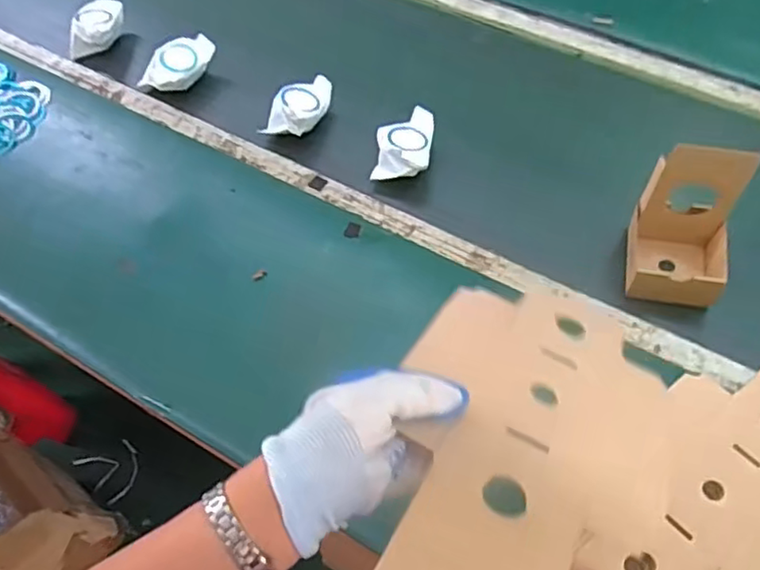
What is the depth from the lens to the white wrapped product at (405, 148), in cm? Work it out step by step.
Opposite edges: (415, 106), (415, 176)
True span across the view ≈ 9.5 cm
Apparent span = 176 - 106 = 70 px
Focal length ≈ 630 px
Depth = focal length · true span / apparent span = 630 · 9.5 / 70 = 85.5 cm
